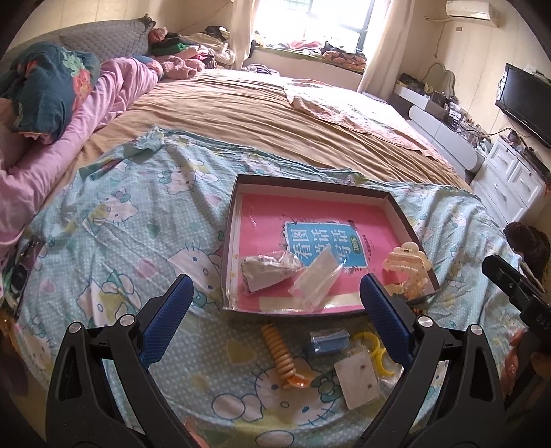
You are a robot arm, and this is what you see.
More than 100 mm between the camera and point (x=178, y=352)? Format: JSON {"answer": true}
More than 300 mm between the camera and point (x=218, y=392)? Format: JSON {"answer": false}
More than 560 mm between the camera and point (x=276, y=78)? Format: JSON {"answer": true}
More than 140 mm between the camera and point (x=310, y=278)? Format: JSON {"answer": true}
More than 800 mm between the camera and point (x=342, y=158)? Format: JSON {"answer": false}
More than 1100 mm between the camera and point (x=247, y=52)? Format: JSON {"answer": true}
